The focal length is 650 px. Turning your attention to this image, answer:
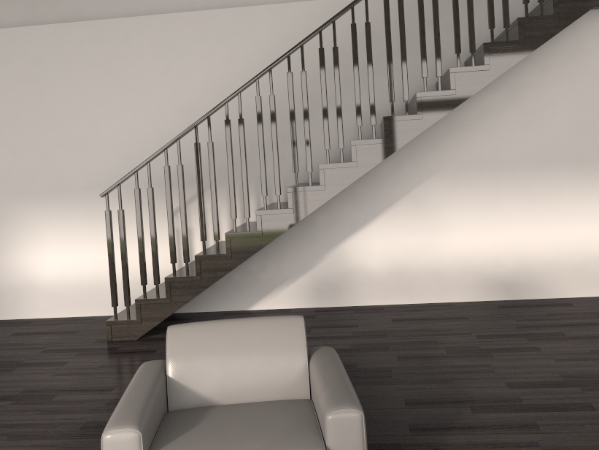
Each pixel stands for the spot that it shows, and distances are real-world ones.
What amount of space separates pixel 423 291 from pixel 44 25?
464 centimetres

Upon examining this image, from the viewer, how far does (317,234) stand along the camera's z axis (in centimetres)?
639

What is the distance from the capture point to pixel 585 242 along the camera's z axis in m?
6.13

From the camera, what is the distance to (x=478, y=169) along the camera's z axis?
20.2ft

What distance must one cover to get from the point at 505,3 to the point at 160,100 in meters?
3.36

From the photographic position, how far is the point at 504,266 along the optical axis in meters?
6.23

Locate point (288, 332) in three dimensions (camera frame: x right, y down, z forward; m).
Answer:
(-0.05, 0.49, 3.00)

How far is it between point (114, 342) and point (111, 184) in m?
1.74

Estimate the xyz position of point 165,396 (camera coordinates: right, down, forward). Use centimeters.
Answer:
(-59, 75, 288)

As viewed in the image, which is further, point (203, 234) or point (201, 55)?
point (201, 55)

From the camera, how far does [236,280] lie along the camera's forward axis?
6516mm

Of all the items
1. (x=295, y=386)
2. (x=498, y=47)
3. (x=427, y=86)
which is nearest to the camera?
(x=295, y=386)

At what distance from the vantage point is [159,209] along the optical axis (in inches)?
257

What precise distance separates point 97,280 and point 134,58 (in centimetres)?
228

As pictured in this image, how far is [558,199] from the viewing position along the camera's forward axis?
6.12m

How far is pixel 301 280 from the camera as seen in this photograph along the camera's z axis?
21.1 feet

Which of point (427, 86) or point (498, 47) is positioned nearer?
point (498, 47)

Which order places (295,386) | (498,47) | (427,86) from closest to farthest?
(295,386) → (498,47) → (427,86)

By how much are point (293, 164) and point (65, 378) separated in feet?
7.80

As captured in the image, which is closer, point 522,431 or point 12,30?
point 522,431

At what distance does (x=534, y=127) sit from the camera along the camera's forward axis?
6.08 meters

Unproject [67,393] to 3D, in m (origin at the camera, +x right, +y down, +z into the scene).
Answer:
(-1.54, 1.12, 4.37)

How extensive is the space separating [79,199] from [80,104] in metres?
0.97
